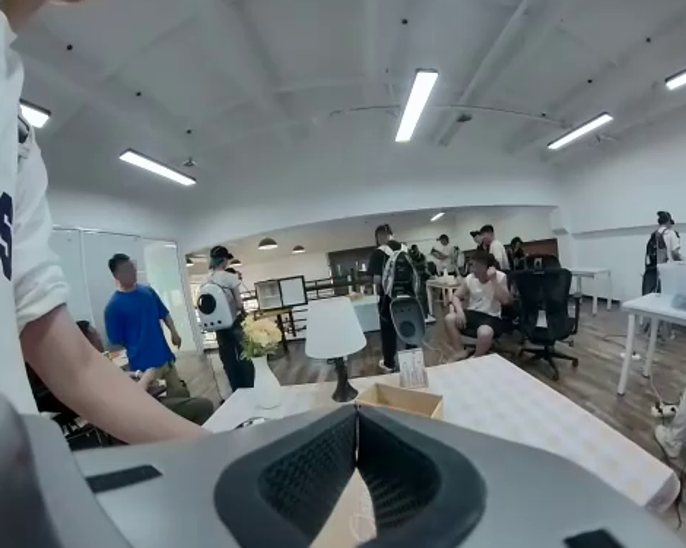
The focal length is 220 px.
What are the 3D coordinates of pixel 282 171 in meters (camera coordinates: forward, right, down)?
(3.916, -1.120, -1.901)

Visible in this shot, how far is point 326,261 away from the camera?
5048mm

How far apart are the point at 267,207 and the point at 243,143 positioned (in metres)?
1.214

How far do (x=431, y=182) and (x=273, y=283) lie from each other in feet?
10.683

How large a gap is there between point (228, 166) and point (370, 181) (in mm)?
2758

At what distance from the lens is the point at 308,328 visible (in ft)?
2.437

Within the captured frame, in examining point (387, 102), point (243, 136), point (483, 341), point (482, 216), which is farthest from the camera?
point (482, 216)

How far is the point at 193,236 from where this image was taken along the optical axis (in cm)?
407.2

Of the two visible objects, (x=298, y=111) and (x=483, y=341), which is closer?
(x=483, y=341)

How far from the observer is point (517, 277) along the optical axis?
5.628 ft

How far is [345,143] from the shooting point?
3.847m

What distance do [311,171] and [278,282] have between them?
2097 mm

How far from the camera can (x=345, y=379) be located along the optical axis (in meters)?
0.743

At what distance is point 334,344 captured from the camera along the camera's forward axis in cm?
66.7

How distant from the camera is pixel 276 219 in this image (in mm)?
3926

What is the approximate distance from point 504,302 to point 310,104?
3625 mm

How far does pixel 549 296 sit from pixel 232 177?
5088mm

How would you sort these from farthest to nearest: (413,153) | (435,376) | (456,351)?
1. (413,153)
2. (456,351)
3. (435,376)

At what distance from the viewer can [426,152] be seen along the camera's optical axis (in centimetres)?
378.1

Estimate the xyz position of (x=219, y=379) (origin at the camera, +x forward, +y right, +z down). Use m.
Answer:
(2.713, -1.774, 1.443)

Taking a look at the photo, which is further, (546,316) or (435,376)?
(546,316)

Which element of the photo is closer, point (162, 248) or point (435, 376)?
point (435, 376)

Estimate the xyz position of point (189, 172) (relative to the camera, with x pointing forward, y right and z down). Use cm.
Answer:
(380.4, -302.8, -204.9)
